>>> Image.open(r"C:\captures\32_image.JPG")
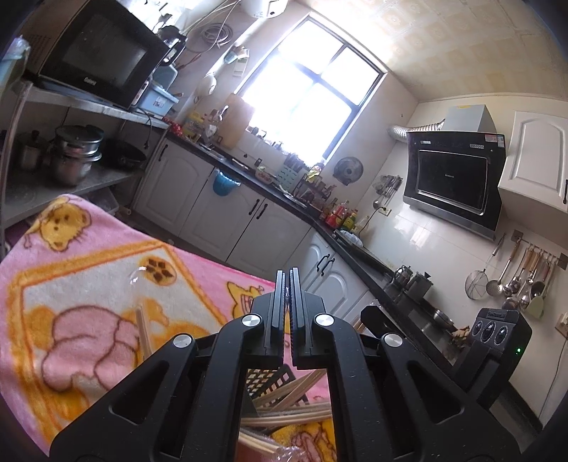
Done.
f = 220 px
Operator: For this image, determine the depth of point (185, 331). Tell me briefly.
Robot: Looks like 0.32 m.
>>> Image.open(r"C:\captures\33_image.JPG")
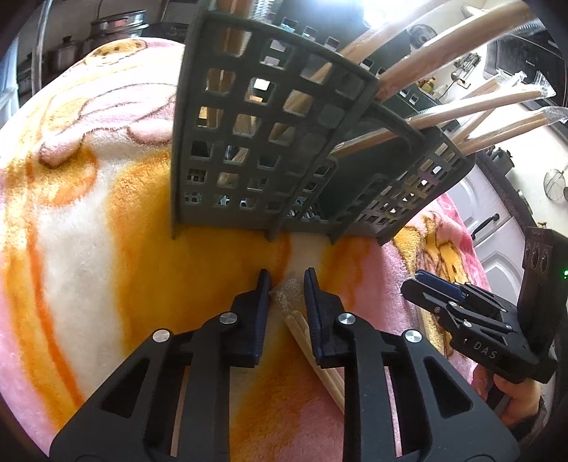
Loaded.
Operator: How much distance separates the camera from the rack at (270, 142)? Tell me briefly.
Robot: 0.08 m, roughly.
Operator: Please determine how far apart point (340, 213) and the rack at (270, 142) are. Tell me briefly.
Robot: Best guess: 0.07 m.
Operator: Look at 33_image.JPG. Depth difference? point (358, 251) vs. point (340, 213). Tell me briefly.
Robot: 0.03 m, approximately.
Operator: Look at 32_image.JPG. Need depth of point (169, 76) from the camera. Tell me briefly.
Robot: It's 1.03 m away.
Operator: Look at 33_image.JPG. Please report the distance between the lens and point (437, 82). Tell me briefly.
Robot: Its depth is about 1.22 m.
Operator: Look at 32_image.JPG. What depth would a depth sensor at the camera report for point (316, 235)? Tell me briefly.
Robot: I'd estimate 1.52 m.
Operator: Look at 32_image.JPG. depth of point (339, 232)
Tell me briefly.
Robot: The depth is 1.43 m.
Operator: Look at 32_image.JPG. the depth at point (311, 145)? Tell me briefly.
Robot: Maybe 2.09 m.
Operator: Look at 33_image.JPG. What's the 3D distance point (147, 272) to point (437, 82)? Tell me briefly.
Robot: Roughly 2.18 m.
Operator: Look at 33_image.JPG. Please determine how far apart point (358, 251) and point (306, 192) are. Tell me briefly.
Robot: Somewhere around 0.08 m.
